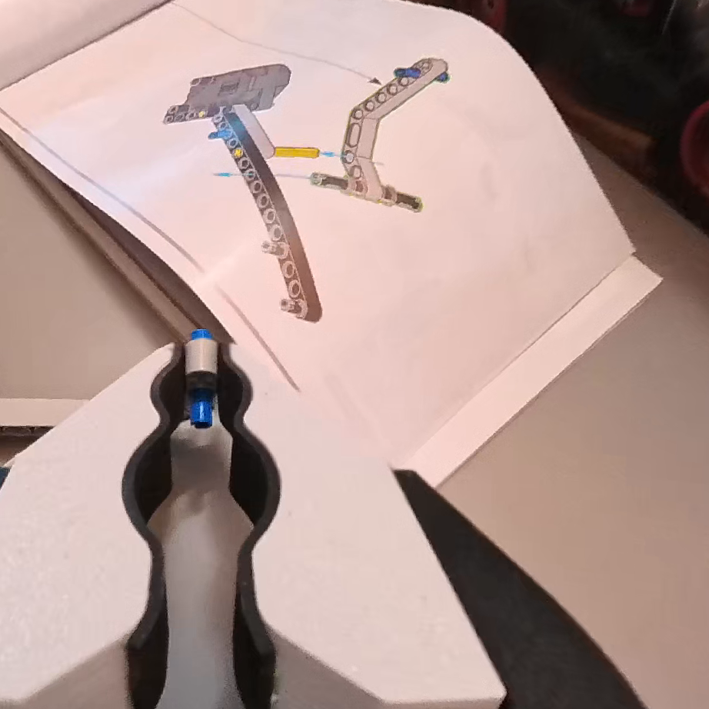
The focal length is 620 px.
Along the optical axis, what's the offset from point (94, 516) to point (533, 288), in cm? Just the number. Answer: 12.6
Find the distance between point (533, 288) and point (94, 516). Measure in cm. Just the number. Answer: 15.6
I want to know how far point (708, 95) is from point (597, 354). Measure in cm. Just the number. Answer: 7.9
